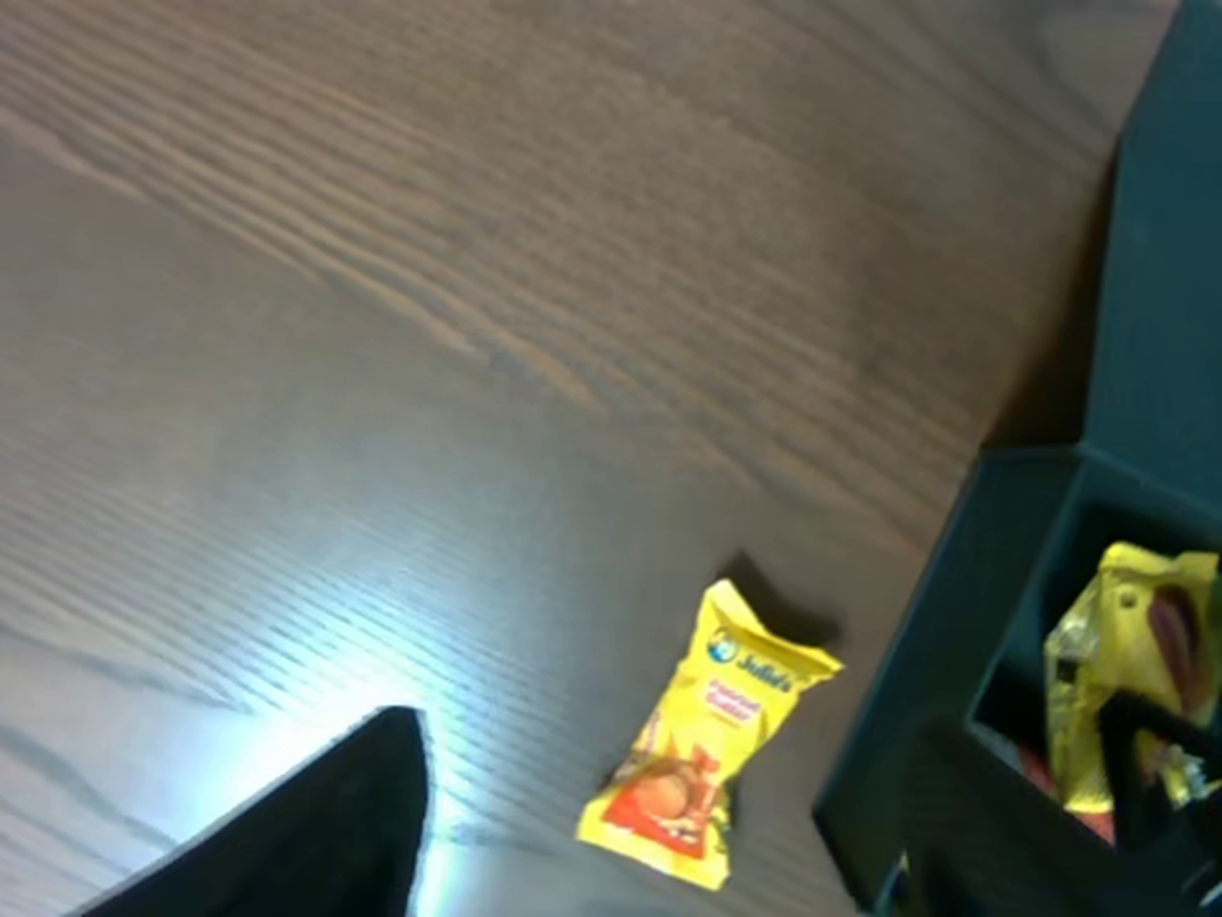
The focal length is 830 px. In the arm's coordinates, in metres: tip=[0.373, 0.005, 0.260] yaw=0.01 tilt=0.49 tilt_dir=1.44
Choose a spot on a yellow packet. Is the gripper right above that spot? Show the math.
Yellow packet: at (660, 811)
Going straight down, the gripper lands at: (607, 555)
Gap right in the picture ≈ 0.022 m
Gap up in the picture ≈ -0.102 m
Picture right, in the arm's axes = (cos(yaw), sin(yaw)) = (cos(0.01), sin(0.01)) = (1.000, 0.010)
Picture up, in the arm's axes = (-sin(yaw), cos(yaw)) = (-0.010, 1.000)
Move = gap right * picture right + gap up * picture up = 0.022 * (1.000, 0.010) + (-0.102) * (-0.010, 1.000) = (0.023, -0.102) m
Target = tip + move = (0.373, 0.005) + (0.023, -0.102) = (0.396, -0.097) m
Distance to move = sqrt(0.023^2 + (-0.102)^2) = 0.105 m
Lined up (within 0.02 m)? 0.105 >= 0.02, so no
